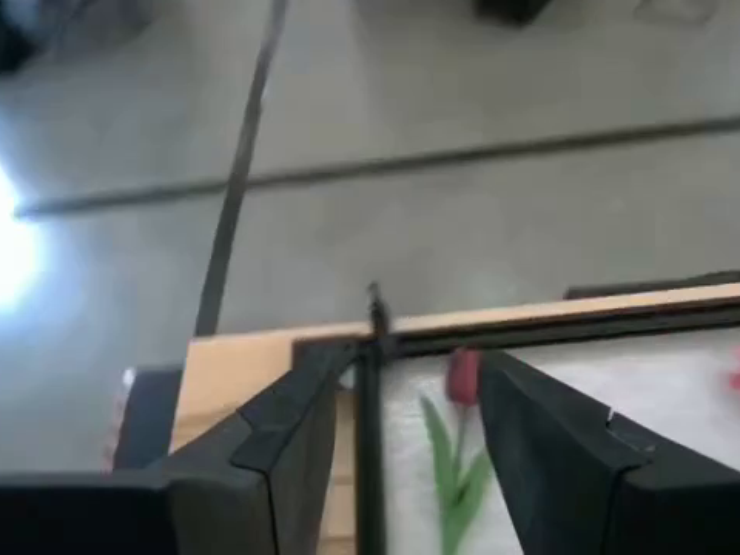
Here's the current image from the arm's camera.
Measured from the camera, pixel (111, 165) sits behind pixel (198, 292) by 46 cm.
Pixel (660, 196) is more remote from the camera than the dark red bud seen at (463, 375) by 103 cm.
The camera sees pixel (489, 318) at a depth of 46 cm.
The camera sees pixel (190, 296) at a depth of 156 cm.
The range from the camera to pixel (279, 130) is 199 cm.
The photo places pixel (57, 100) at a depth of 237 cm.
The real-world distance between pixel (190, 296) and the dark red bud seen at (463, 375) is approximately 131 cm.
Straight-line distance, pixel (660, 196) to pixel (111, 165): 200 cm.
